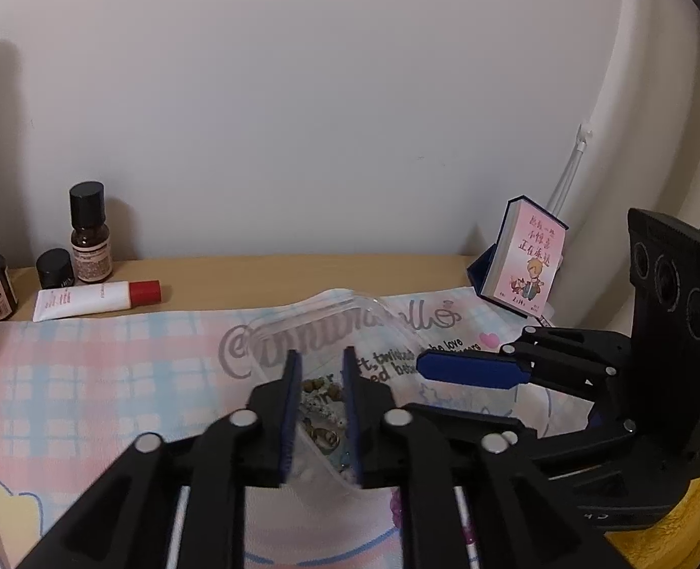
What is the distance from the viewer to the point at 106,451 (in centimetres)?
11.3

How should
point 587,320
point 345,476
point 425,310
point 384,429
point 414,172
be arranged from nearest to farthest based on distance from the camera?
1. point 384,429
2. point 345,476
3. point 425,310
4. point 414,172
5. point 587,320

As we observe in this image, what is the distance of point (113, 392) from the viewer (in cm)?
14.2

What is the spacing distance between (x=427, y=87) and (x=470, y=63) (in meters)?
0.087

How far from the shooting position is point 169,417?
150 mm

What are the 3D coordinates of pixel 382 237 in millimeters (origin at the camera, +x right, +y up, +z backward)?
(45, 65, -425)

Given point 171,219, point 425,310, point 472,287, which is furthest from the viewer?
point 472,287

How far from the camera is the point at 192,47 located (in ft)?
0.552

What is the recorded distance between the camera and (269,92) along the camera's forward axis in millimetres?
231

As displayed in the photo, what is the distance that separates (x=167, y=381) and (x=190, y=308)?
2.91 inches

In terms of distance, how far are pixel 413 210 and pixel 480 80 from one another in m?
0.218

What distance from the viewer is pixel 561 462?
7.4cm

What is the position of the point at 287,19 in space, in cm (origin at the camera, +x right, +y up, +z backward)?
(-4.7, 22.7, -19.0)

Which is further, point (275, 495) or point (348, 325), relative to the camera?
point (348, 325)

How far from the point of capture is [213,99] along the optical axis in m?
0.209

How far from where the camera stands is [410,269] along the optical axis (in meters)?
0.424

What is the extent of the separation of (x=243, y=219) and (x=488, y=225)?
46.3cm

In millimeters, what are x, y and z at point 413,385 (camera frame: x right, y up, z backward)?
(52, -80, -236)

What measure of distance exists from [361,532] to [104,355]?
19.9cm

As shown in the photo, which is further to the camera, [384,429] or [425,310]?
[425,310]

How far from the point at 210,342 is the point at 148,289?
6.7 cm

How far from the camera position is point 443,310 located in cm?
35.7

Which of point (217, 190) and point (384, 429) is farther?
point (217, 190)
